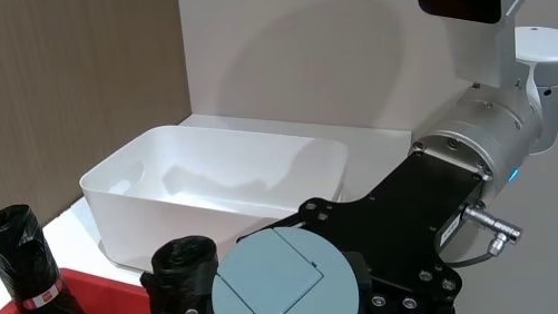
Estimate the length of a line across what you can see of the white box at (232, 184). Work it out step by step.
True span ≈ 32.7 cm
Endpoints: (92, 208), (346, 165)
Span in pixels = √((346 - 92)² + (208 - 165)²) = 258 px
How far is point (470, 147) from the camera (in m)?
0.251
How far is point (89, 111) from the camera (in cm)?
70.6
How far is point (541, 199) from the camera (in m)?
0.872
